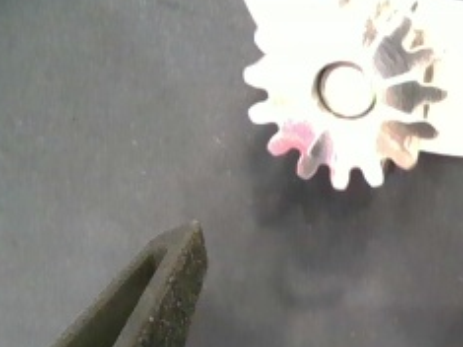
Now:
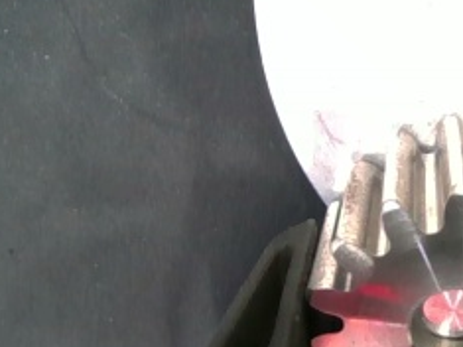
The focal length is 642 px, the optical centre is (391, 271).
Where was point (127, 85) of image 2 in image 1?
out of view
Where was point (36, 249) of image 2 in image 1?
[91, 115]
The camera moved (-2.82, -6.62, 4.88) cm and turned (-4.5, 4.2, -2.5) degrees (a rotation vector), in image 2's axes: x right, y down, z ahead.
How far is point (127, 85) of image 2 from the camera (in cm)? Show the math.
In image 1: out of view, so can't triangulate
Estimated depth ≈ 12.4 cm
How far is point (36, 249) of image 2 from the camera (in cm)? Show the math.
In image 1: (91, 115)
Lens distortion: small
With the camera's turn undone = (91, 115) rotated by (4.5, -4.2, 2.5) degrees = (32, 38)
Disparity in y = 38 - 249 = -211 px
Pixels from centre = 38 - 271 = -233 px
Depth = (focal length × move down - pixels from centre × move ahead) / disparity = (642 × (-6.62) - (-233) × 4.88) / (-211) = (-4250.04 - (-1137.04)) / (-211) = -3113 / (-211) = 14.8 cm
